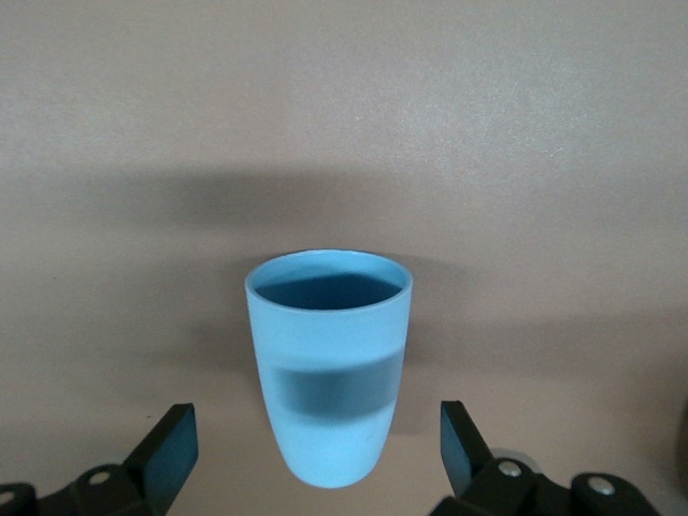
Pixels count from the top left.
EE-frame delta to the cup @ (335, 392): Right by 0.6 centimeters, then up by 0.1 centimeters, then forward by 1.5 centimeters.
